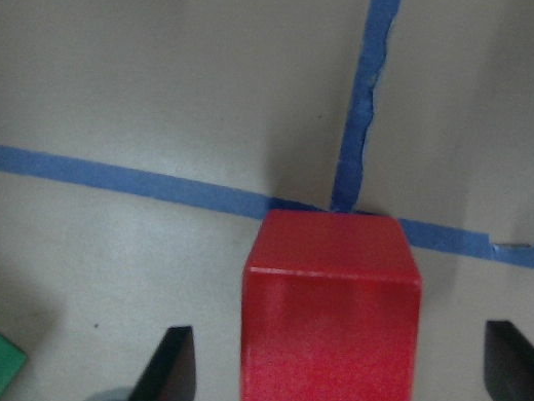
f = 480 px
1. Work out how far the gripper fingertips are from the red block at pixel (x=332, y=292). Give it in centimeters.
4 centimeters
